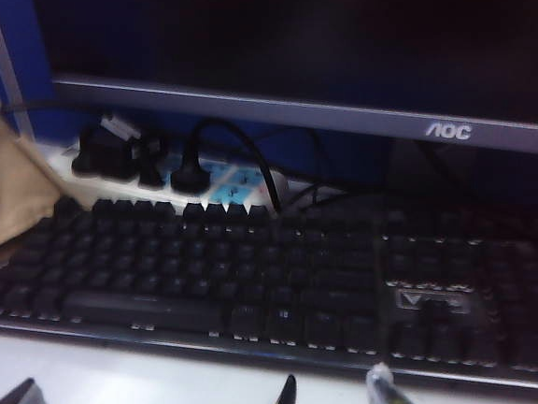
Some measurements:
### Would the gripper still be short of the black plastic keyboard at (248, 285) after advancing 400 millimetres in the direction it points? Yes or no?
no

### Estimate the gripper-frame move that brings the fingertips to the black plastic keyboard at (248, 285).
It's 9 millimetres right, 104 millimetres down and 154 millimetres forward in the gripper's frame.

